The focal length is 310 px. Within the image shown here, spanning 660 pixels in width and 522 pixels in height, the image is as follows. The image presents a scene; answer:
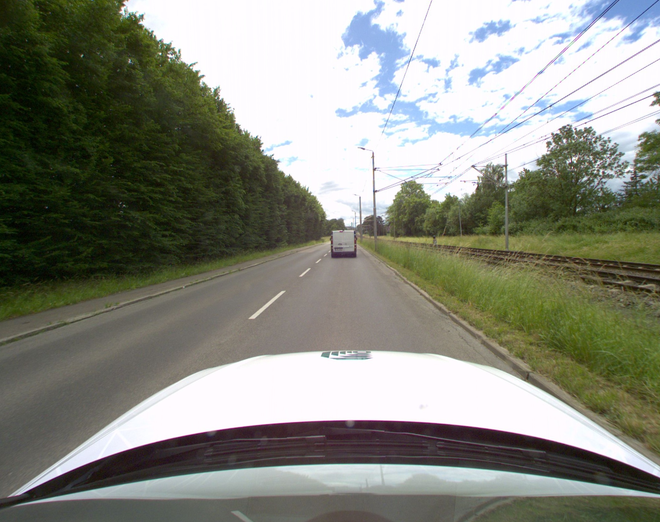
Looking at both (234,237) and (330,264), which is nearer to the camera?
(330,264)

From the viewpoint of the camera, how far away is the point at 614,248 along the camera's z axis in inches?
654

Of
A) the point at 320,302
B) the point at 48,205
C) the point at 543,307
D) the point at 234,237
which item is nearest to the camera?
the point at 543,307

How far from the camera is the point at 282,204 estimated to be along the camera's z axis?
43.2 m

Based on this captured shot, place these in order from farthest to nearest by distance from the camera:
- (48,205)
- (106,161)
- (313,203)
(313,203) > (106,161) > (48,205)

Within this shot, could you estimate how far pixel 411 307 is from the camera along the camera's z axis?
6.50 meters

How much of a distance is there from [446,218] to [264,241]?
156 ft

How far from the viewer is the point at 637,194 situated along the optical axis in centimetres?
3946

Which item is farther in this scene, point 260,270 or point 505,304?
point 260,270

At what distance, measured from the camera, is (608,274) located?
9.63 m

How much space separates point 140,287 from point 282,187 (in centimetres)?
3683

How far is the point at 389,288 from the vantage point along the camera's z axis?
8.84 meters

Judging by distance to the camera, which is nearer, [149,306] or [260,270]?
[149,306]

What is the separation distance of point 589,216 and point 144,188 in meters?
42.4

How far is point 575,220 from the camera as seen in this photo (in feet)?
110

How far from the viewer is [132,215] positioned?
12793 mm

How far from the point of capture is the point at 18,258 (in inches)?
384

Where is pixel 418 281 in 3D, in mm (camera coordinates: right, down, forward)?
(2728, 582, 9268)

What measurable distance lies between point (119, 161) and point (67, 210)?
313 centimetres

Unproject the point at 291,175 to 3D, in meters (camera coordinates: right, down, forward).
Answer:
(-7.08, -15.93, 56.83)

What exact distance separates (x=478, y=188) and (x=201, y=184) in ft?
188

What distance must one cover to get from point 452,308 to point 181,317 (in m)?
5.31

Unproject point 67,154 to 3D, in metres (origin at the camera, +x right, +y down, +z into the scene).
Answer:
(-8.85, -3.57, 10.43)
